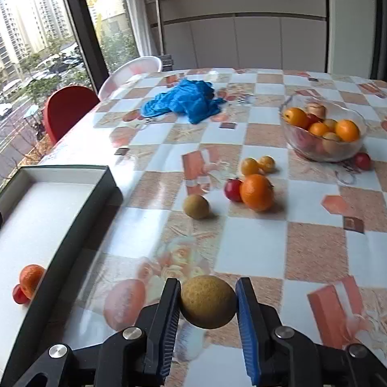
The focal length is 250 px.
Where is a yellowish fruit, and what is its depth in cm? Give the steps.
Pixel: (195, 207)
Edge pixels: (182, 207), (209, 207)
Size in pixels = 209 − 182 = 27 px
Actual size ≈ 2.7 cm
Depth = focal length × actual size / size in pixels = 250 × 2.7 / 27 = 25.0 cm
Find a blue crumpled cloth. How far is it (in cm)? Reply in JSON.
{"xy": [181, 101], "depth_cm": 38.6}
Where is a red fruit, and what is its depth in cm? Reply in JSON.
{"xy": [361, 160], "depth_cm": 26.9}
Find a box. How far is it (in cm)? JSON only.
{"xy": [51, 207], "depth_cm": 30.8}
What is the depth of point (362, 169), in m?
0.277
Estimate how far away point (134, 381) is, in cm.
6.1
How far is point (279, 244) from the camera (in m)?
0.231
